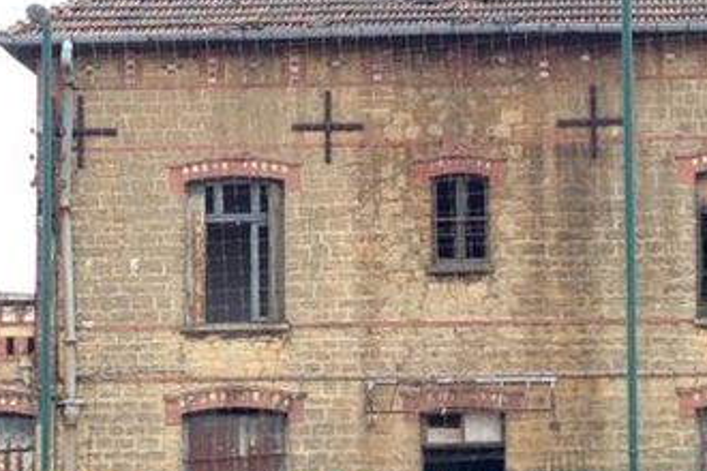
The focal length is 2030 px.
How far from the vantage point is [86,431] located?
2516 centimetres

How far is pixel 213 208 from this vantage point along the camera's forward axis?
25424mm

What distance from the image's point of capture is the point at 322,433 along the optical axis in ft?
82.0

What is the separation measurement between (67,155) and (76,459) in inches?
149

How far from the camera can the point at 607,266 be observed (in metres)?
24.8

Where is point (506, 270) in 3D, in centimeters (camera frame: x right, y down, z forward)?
(189, 44, 2496)

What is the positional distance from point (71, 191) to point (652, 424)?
305 inches

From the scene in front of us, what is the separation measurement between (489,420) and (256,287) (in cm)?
335

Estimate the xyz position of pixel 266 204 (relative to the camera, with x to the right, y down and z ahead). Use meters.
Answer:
(-1.09, -0.39, 25.40)

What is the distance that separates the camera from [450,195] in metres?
25.2

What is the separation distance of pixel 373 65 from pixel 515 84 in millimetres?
1775

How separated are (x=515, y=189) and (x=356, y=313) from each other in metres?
2.49

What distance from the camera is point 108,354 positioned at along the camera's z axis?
25.2 m

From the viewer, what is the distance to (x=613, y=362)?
24705 mm

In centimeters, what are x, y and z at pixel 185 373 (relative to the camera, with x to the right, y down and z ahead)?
(-208, 171, 2512)

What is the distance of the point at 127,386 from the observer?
25.2m

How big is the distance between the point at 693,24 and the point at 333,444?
6.76 meters

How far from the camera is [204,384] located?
25080 millimetres
